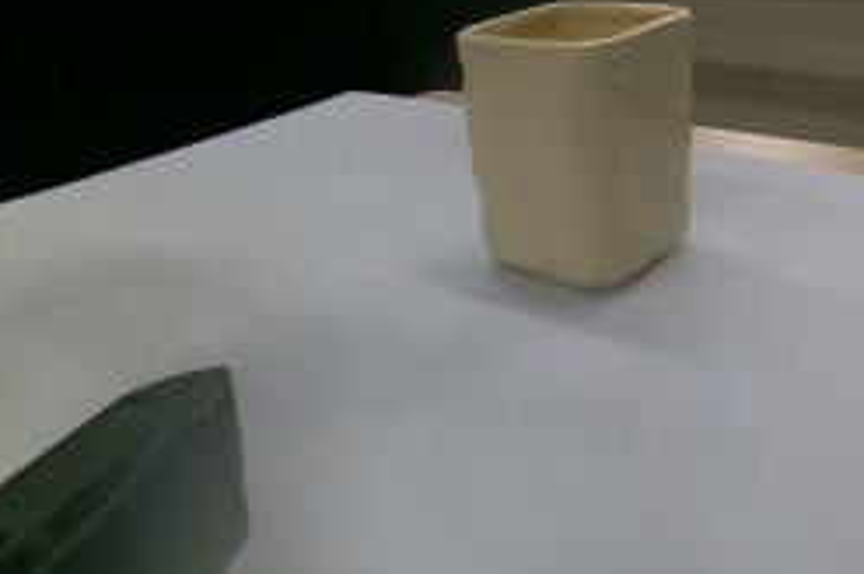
The width of the cream square cup at (575, 64) is 9.7 centimetres.
The cream square cup at (575, 64) appears at a camera distance of 28.3 centimetres.
